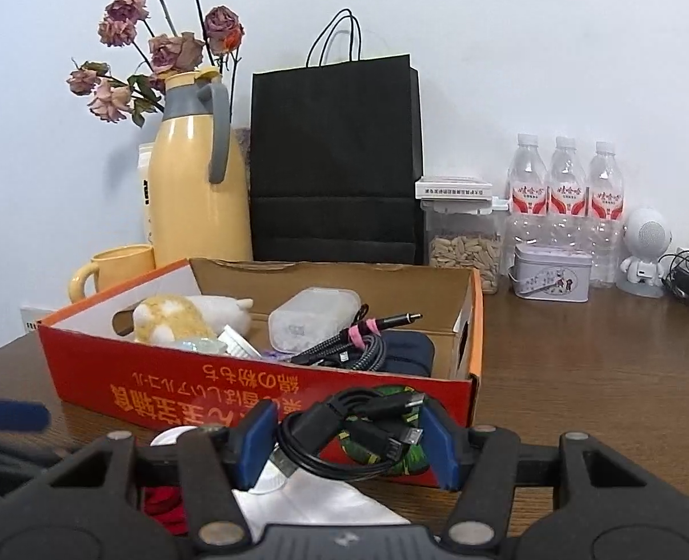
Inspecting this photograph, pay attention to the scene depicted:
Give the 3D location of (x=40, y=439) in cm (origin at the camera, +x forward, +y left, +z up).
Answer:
(23.9, 22.7, -11.3)

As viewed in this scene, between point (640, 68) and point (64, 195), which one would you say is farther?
point (64, 195)

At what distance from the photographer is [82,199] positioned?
0.887 m

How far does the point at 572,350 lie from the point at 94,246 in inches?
39.43

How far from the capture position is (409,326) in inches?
16.67

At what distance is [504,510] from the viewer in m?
0.059

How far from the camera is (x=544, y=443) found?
0.238m

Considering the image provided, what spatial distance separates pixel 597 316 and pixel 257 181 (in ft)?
1.688

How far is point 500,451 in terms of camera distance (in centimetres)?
8.1

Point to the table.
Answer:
[633, 382]

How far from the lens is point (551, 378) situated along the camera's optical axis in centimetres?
32.0

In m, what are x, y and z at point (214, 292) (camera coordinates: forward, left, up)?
(0.482, 0.152, -0.013)

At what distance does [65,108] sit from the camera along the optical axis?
2.768ft

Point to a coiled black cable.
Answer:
[347,436]

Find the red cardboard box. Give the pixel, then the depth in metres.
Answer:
(188,382), 0.233 metres

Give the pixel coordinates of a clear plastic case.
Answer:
(313, 316)

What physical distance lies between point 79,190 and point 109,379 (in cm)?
84.8

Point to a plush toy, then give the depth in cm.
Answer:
(175, 319), 33.0 cm

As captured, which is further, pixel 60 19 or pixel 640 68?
pixel 60 19

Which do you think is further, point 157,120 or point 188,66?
point 157,120

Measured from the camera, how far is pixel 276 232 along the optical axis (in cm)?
63.8

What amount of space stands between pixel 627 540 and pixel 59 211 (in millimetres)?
1201
